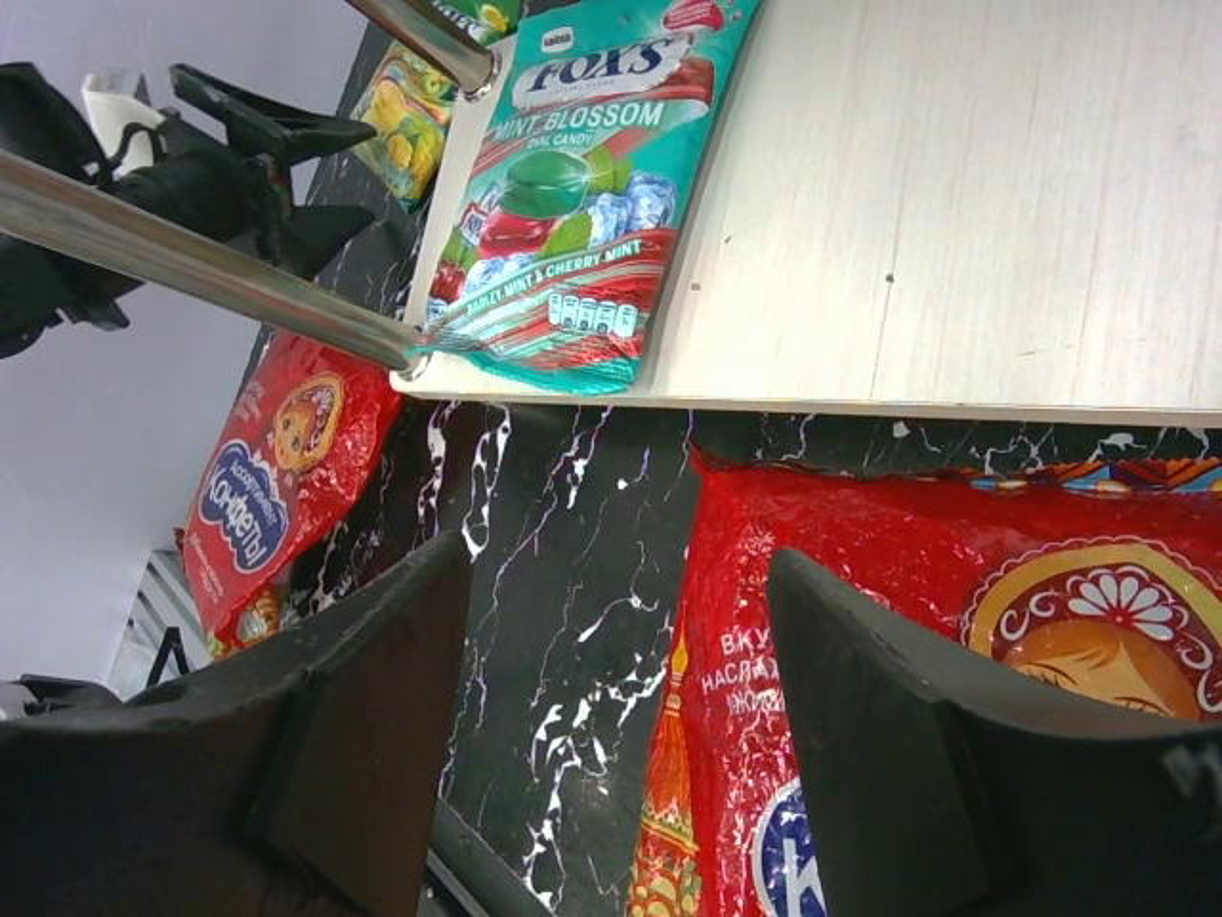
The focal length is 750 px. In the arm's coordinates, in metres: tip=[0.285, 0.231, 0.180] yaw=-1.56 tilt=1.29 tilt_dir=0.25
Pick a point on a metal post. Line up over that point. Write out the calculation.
Metal post: pixel (52, 211)
Where the gripper would land: (828, 616)
Error right in the picture ≈ -0.197 m
Error up in the picture ≈ 0.142 m
Picture right, in the arm's axes = (cos(yaw), sin(yaw)) = (cos(-1.56), sin(-1.56)) = (0.011, -1.000)
Picture up, in the arm's axes = (-sin(yaw), cos(yaw)) = (1.000, 0.011)
Move = error right × picture right + error up × picture up = -0.197 × (0.011, -1.000) + 0.142 × (1.000, 0.011) = (0.140, 0.199) m
Goal = tip + move = (0.285, 0.231) + (0.140, 0.199) = (0.425, 0.430) m
Length of the move = √(0.140² + 0.199²) = 0.243 m
Lined up before the move (within 0.02 m)? 0.243 ≥ 0.02, so no
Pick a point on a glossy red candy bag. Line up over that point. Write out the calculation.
Glossy red candy bag: pixel (294, 459)
Where the gripper would land: (828, 616)
Error right in the picture ≈ -0.340 m
Error up in the picture ≈ 0.129 m
Picture right, in the arm's axes = (cos(yaw), sin(yaw)) = (cos(-1.56), sin(-1.56)) = (0.011, -1.000)
Picture up, in the arm's axes = (-sin(yaw), cos(yaw)) = (1.000, 0.011)
Move = error right × picture right + error up × picture up = -0.340 × (0.011, -1.000) + 0.129 × (1.000, 0.011) = (0.125, 0.341) m
Goal = tip + move = (0.285, 0.231) + (0.125, 0.341) = (0.410, 0.572) m
Length of the move = √(0.125² + 0.341²) = 0.363 m
Lined up before the move (within 0.02 m)? 0.363 ≥ 0.02, so no
